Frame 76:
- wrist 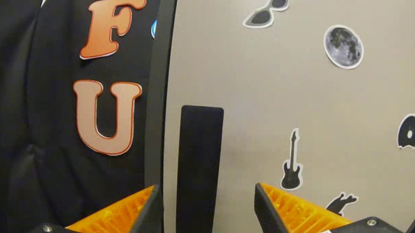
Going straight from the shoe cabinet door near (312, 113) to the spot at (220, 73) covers 9.3 cm.
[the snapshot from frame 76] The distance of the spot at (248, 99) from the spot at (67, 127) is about 85.6 cm.
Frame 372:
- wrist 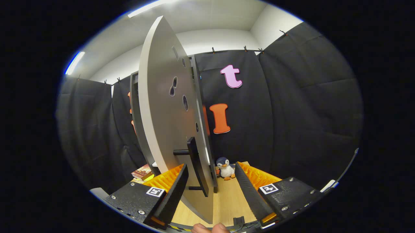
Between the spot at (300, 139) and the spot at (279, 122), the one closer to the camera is the spot at (300, 139).
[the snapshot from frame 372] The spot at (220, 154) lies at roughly 108.5 cm from the camera.
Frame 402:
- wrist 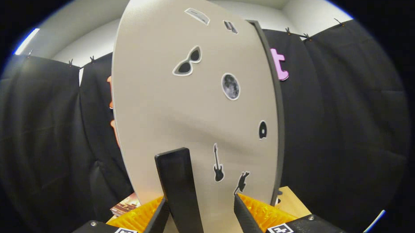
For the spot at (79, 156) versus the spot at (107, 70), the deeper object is the spot at (107, 70).
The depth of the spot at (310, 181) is 85.3 cm.
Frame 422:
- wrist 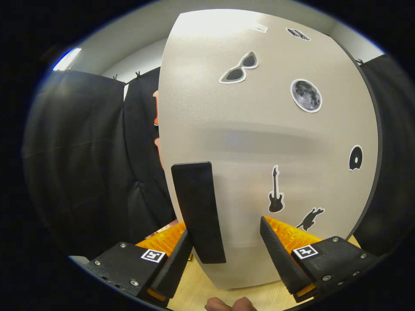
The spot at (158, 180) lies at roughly 100.5 cm from the camera.
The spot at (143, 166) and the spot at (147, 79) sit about 82.4 cm from each other.
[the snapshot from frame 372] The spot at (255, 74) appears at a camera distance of 96.4 cm.
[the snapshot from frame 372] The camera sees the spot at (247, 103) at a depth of 100.6 cm.
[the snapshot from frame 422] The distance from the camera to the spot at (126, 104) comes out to 101.5 cm.
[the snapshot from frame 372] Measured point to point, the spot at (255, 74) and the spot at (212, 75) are 45.3 cm apart.
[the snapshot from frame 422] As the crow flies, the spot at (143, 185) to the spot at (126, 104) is 80.0 cm.
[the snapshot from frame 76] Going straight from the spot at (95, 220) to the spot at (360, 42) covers 27.0 cm.
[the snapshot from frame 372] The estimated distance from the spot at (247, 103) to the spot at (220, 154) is 66.3 cm.
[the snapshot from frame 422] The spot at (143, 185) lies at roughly 100.9 cm from the camera.
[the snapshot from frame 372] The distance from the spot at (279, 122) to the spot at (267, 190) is 109.2 cm.
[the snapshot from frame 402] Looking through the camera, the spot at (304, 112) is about 88.8 cm away.
